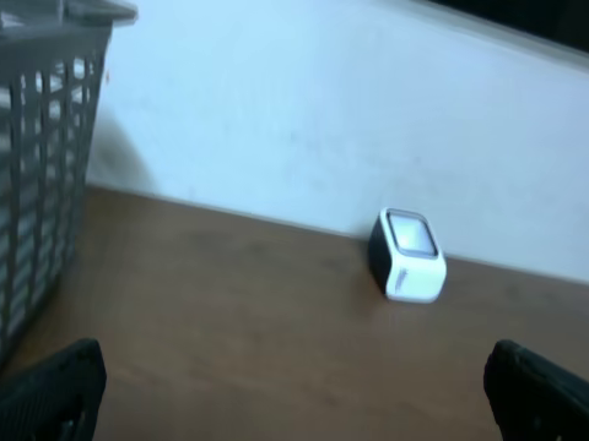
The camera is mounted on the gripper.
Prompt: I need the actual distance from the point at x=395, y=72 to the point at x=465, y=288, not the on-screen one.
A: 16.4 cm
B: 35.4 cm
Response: B

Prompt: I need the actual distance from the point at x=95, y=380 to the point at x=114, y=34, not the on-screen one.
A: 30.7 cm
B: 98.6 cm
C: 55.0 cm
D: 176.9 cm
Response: C

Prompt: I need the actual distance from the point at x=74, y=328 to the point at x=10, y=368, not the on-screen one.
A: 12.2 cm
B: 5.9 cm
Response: B

